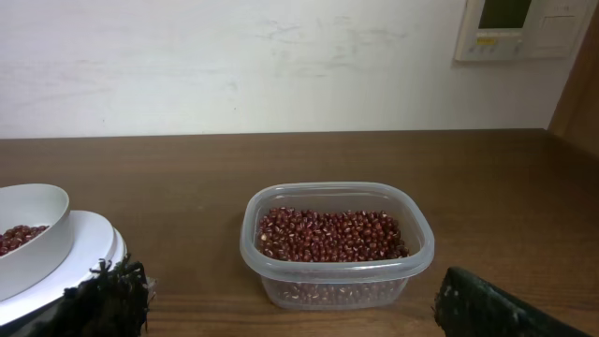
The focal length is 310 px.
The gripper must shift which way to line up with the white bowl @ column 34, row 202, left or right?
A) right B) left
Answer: B
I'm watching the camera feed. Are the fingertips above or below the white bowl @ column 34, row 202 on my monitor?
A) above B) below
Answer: B
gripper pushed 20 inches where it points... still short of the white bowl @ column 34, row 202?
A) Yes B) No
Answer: B
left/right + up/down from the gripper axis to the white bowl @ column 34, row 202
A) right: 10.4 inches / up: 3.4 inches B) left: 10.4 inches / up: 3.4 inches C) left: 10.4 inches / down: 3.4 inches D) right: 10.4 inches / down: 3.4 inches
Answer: C
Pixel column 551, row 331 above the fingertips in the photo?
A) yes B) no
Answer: B
